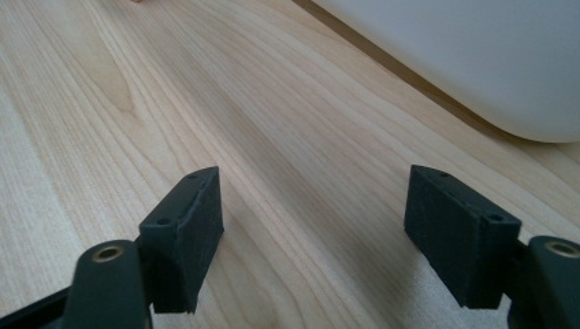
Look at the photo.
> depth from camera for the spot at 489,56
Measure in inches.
About 4.1 in.
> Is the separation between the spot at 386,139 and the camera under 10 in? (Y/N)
Y.
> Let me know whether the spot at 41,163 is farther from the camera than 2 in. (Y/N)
Y.
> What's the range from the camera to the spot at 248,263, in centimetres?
About 9.9 cm.
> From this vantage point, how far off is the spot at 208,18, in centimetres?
About 16.6 cm.
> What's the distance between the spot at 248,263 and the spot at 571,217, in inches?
About 4.6 in.
